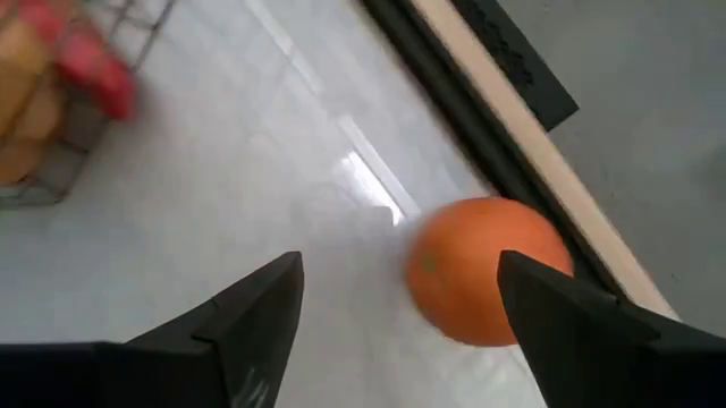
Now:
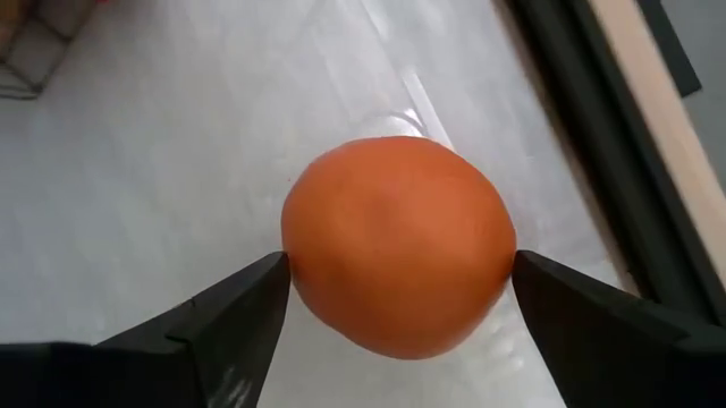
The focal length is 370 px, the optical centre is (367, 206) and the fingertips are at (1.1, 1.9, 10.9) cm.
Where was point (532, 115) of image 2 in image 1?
[453, 157]
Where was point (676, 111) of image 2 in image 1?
[545, 143]
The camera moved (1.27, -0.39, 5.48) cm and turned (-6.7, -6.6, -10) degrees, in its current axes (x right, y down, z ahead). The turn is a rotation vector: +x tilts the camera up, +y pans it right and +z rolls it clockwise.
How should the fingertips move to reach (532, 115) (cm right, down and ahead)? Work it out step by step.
In image 1: (453, 157)
Lens distortion: small, but the parallax is too slight for a reliable depth
Depth ≈ 15.9 cm
Right of the camera = (x − centre x) × depth ÷ focal length = (532 − 367) × 15.9 ÷ 370 = 7.1 cm
Down from the camera = (y − centre y) × depth ÷ focal length = (115 − 206) × 15.9 ÷ 370 = -3.9 cm
Offset = (right, down, depth) − fingertips = (7.1, -3.9, 15.9) − (1.1, 1.9, 10.9) = (6.0, -5.8, 5.0) cm
Would closing now pinch that exact spot? no
